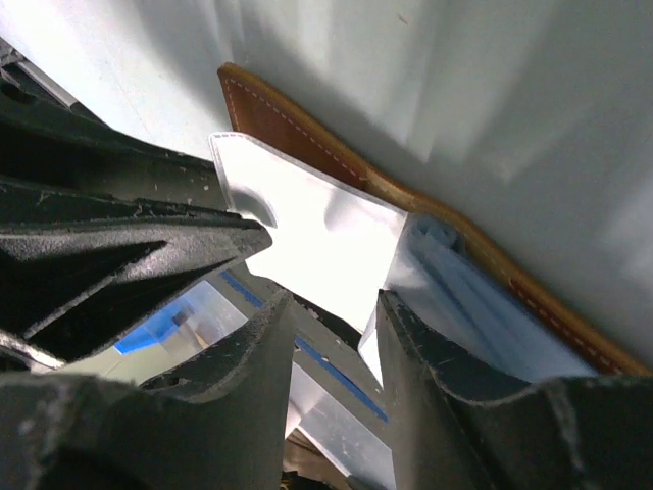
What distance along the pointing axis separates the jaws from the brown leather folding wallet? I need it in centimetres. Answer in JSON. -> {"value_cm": 3.1}
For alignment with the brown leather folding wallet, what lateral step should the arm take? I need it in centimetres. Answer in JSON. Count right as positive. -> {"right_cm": -2.0}
